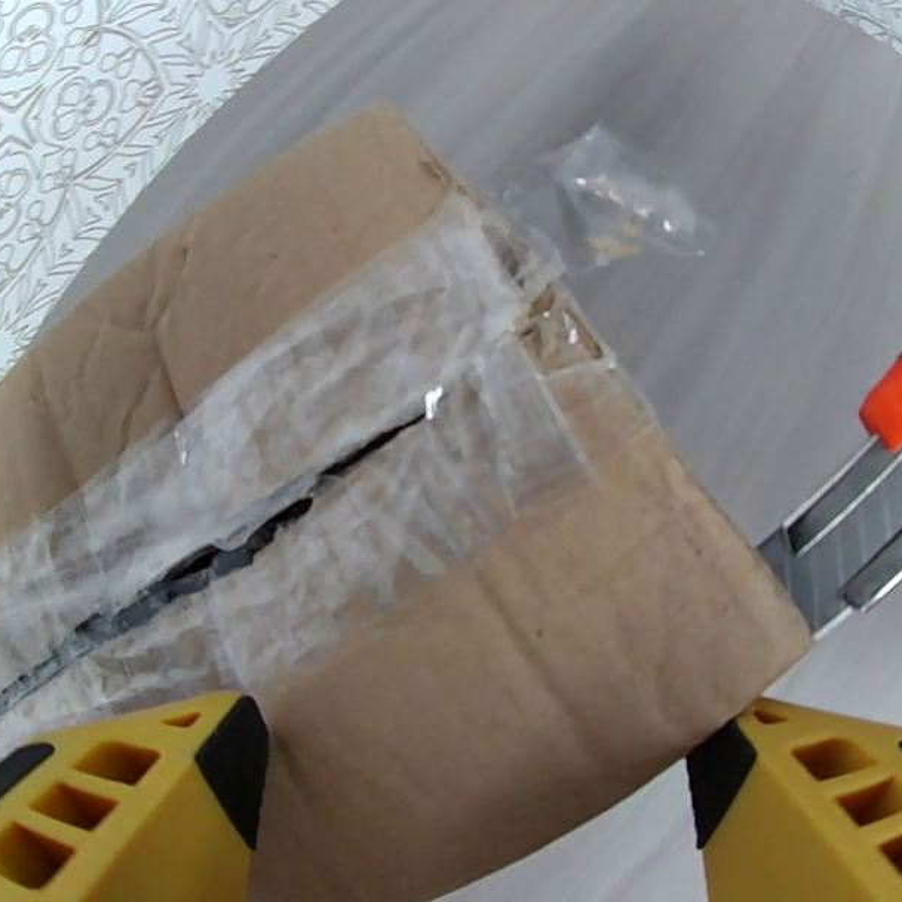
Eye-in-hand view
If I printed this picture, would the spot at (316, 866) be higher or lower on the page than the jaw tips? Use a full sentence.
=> In the picture, the spot at (316, 866) appears lower than the jaw tips.
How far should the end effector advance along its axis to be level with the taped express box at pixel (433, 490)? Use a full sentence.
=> The forward distance from the fingertips along the approach axis to the taped express box at pixel (433, 490) is 0.7 inches.
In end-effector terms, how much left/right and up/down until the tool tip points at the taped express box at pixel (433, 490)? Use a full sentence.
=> Before approaching the taped express box at pixel (433, 490), the arm must first move 0.2 inches left and 1.4 inches up.
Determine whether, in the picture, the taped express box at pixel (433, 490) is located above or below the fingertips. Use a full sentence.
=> In the picture, the taped express box at pixel (433, 490) is above the fingertips.
